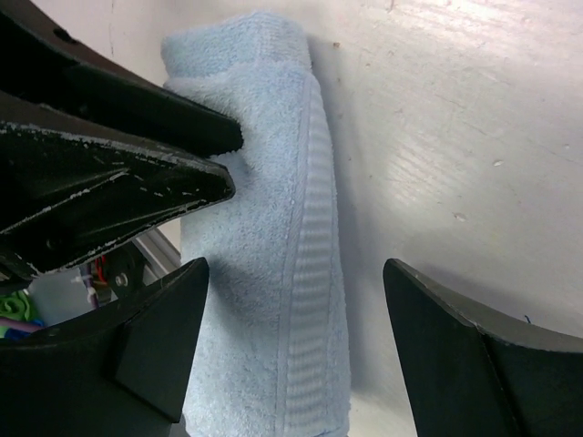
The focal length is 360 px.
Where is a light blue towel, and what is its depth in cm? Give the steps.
Position in the image: (270, 377)
Opposite edges: (182, 232), (337, 222)
Span in pixels = sqrt((337 - 182)^2 + (232 - 222)^2) = 155 px
Real span: about 6.9 cm
Depth = focal length * real span / span in pixels = 360 * 6.9 / 155 = 16.0 cm
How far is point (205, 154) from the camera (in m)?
0.16
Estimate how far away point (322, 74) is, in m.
0.17
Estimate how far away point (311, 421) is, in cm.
15.2
